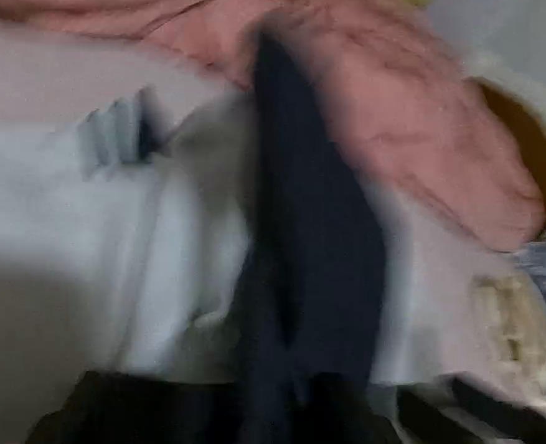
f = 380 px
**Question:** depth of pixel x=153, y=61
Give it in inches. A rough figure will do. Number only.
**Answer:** 14

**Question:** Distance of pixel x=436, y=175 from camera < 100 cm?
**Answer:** yes

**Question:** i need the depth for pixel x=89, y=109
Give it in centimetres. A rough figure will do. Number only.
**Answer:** 23

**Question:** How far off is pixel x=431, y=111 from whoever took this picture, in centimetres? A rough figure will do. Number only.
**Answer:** 55

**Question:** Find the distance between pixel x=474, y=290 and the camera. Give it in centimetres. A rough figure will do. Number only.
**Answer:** 49

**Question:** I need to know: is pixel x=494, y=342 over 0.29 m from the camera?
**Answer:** yes

